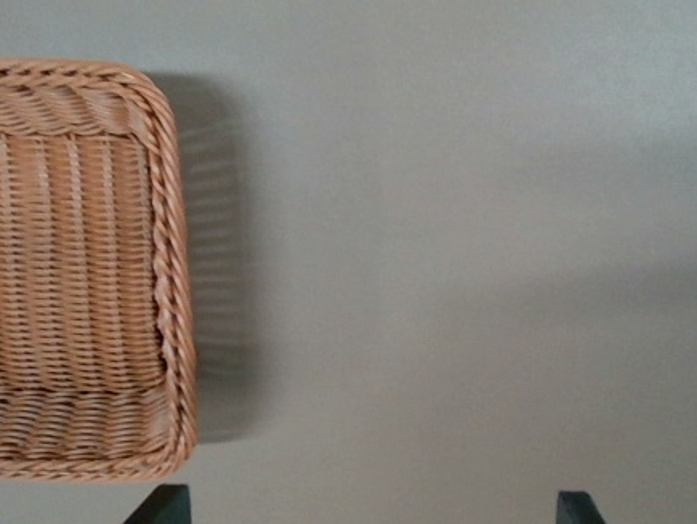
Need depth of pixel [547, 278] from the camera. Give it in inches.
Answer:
16.2 in
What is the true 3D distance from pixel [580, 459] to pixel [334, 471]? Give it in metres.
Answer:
0.180 m
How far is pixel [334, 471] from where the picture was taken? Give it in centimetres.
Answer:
44.8 cm
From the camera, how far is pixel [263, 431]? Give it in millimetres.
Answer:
446 mm
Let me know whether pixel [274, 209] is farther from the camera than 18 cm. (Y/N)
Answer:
Y
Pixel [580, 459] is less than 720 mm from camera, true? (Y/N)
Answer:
Y
